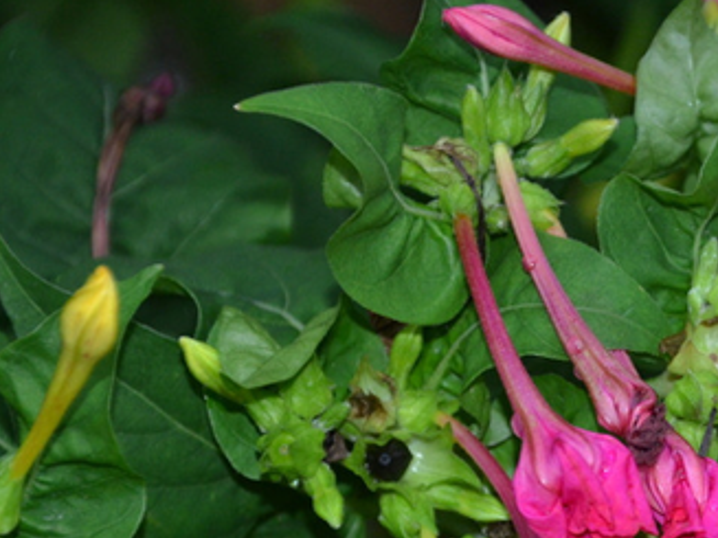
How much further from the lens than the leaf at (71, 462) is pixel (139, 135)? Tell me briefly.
The distance from the camera to pixel (139, 135) exceeds that to the leaf at (71, 462) by 82mm.

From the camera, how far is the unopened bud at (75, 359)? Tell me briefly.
The unopened bud at (75, 359) is at a depth of 246mm.

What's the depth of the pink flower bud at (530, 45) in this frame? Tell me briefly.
Looking through the camera, the pink flower bud at (530, 45) is about 273mm away.

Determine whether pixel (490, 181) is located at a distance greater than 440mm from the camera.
No

